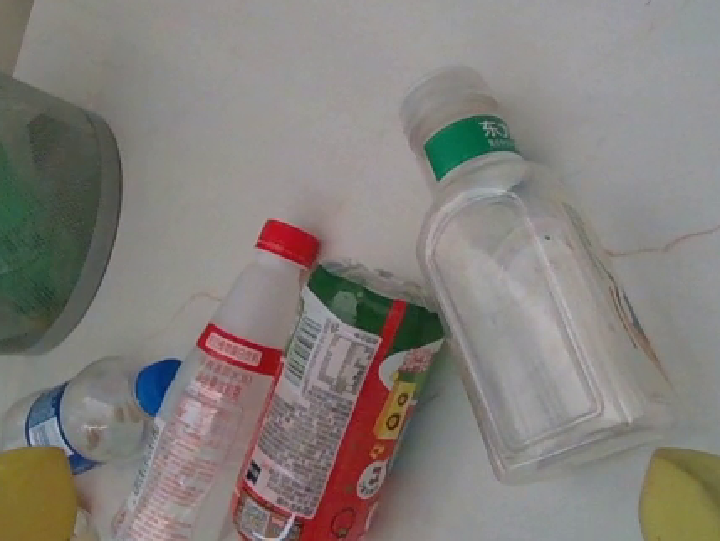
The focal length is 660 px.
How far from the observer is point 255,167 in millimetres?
406

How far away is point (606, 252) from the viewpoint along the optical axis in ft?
0.856

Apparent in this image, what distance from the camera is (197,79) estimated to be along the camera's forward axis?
0.467 metres

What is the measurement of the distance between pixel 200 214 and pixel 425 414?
21.5 cm

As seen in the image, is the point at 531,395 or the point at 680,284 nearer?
the point at 531,395

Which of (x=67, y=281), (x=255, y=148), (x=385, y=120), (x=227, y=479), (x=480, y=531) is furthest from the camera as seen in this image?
(x=67, y=281)

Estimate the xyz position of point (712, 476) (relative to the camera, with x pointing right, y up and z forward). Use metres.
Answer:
(0.043, -0.025, 0.082)

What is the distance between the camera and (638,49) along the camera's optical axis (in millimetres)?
267

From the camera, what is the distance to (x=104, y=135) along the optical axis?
1.693ft

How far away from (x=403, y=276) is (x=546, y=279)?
4.47 inches

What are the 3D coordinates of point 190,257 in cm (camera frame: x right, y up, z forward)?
(-11.1, 0.8, 43.1)

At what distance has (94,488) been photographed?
1.477ft

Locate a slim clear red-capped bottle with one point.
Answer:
[205,447]

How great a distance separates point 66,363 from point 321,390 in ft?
1.063

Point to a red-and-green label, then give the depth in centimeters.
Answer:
(349, 422), 25.9 centimeters

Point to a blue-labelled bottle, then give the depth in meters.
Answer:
[93, 414], 0.377 meters

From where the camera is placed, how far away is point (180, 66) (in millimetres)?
484

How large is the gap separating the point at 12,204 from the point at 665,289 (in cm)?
39.8

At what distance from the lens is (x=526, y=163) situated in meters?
0.241

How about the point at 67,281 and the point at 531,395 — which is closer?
the point at 531,395
